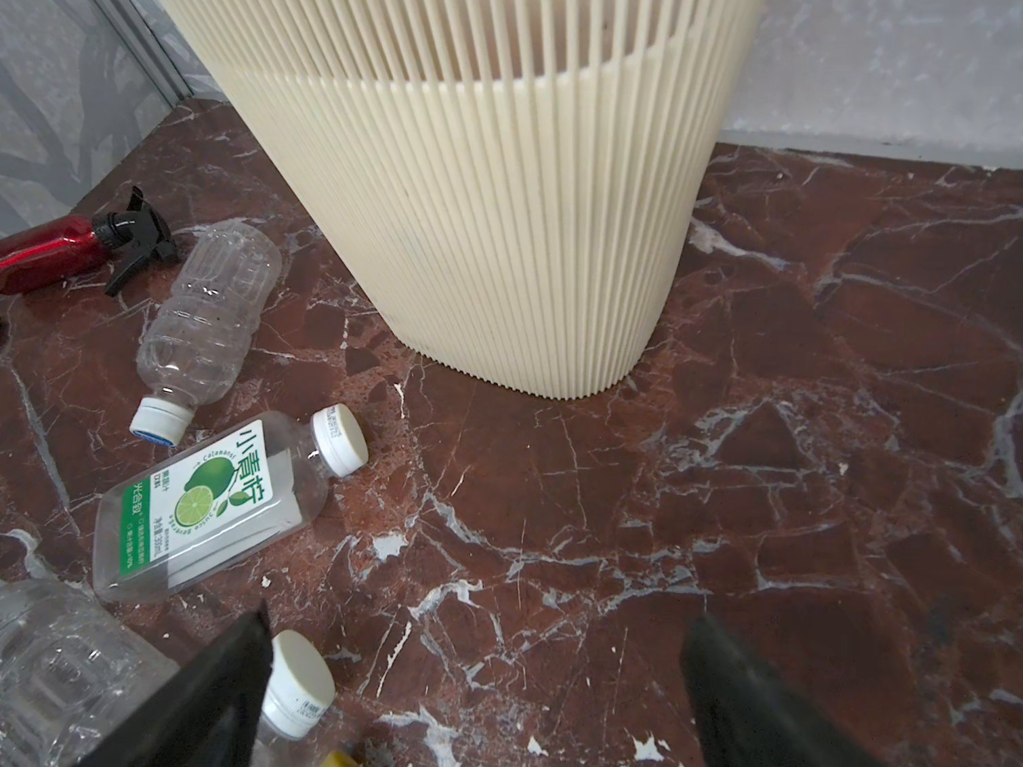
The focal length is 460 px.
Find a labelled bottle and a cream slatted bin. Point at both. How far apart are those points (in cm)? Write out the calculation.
Labelled bottle: at (241, 489), depth ≈ 26.1 cm
Cream slatted bin: at (481, 113), depth ≈ 13.2 cm
Offset in the image plane ≈ 18.8 cm
Depth offset = 26.1 - 13.2 = 12.9 cm
Straight-line distance = √(offset in the image plane² + depth offset²) = √(18.8² + 12.9²) = 22.8 cm
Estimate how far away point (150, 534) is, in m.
0.26
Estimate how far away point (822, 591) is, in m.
0.22
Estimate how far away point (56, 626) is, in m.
0.23
